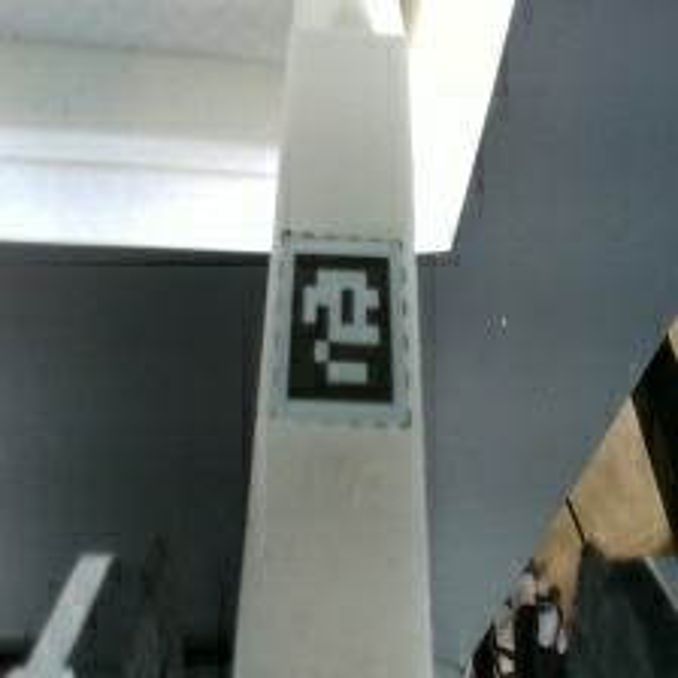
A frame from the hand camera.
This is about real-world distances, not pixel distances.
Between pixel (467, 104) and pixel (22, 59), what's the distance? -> 14.7 cm
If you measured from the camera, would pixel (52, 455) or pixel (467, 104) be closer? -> pixel (467, 104)
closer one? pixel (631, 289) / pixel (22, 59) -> pixel (22, 59)
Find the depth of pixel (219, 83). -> 16.6 cm
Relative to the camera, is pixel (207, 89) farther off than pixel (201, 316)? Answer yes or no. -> no
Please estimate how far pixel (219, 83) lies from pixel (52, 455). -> 19.6 cm
